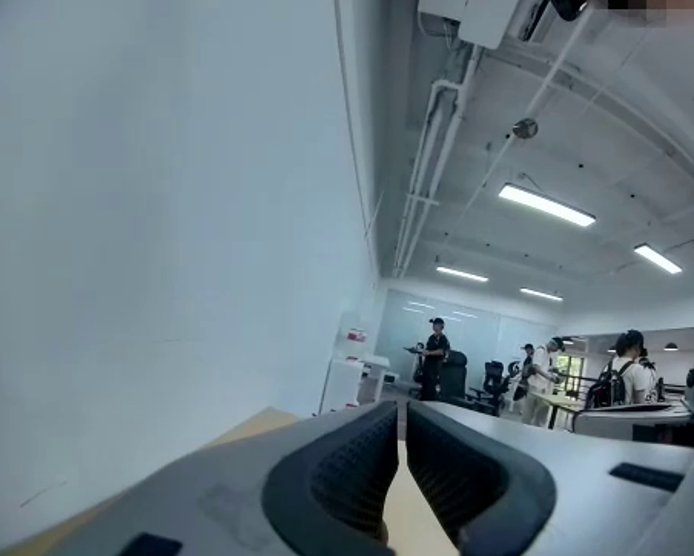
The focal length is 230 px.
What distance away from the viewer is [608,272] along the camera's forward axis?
3085 millimetres

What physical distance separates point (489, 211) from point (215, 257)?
401.4cm

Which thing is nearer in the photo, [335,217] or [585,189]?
[335,217]

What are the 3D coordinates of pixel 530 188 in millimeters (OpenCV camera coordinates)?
(2490, -1315, 2499)

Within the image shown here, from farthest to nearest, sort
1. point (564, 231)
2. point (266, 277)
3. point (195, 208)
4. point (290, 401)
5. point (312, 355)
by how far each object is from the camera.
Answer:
point (564, 231)
point (312, 355)
point (290, 401)
point (266, 277)
point (195, 208)

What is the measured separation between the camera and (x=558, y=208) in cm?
167.0

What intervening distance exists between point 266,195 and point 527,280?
5395 millimetres

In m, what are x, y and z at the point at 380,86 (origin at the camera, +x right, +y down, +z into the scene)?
(0.180, -1.384, 1.407)

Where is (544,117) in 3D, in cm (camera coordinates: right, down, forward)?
(186.0, -166.5, 153.0)

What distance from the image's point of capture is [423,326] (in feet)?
14.30

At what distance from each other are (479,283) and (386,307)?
2046 mm

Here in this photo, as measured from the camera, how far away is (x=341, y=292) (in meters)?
1.87

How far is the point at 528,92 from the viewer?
1397mm

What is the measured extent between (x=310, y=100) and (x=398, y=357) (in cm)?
432.3

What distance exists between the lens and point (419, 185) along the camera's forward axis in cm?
216.3

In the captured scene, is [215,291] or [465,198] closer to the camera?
[215,291]

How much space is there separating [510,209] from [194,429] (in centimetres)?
419.3

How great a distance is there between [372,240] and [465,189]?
5.683ft

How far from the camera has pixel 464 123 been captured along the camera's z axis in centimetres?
208.2

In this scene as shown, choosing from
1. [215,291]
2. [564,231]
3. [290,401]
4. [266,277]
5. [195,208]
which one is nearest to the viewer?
[195,208]

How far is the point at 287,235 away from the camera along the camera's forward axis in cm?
80.4

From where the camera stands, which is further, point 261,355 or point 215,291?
point 261,355

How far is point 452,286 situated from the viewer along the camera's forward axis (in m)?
4.38
